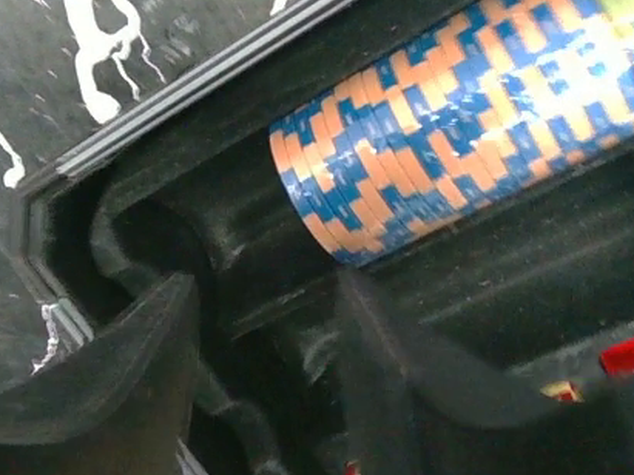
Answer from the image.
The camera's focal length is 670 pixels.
Would you say the point at x=528, y=369 or the point at x=141, y=440 is farther from the camera?
A: the point at x=528, y=369
B: the point at x=141, y=440
A

distance camera the point at x=253, y=410
A: 17.6 cm
B: 11.0 cm
A

Please tell me the depth of the point at x=343, y=116 as seen from the camera.
A: 13.3 cm
B: 29.0 cm
A

What's the z-distance of the point at x=199, y=88 from the camera?
A: 23.3 cm
B: 12.4 cm
B

Between the point at x=57, y=218 and the point at x=505, y=5, which is at greater depth?
A: the point at x=505, y=5
B: the point at x=57, y=218
B

Find the distance between the point at x=57, y=218 and the point at x=505, y=5.
A: 3.1 cm
B: 10.3 cm
C: 5.7 cm
B

In the actual world, the point at x=199, y=88 is how far from the point at x=343, y=116?
A: 1.4 cm
B: 0.7 cm
C: 6.0 cm
D: 2.9 cm
D

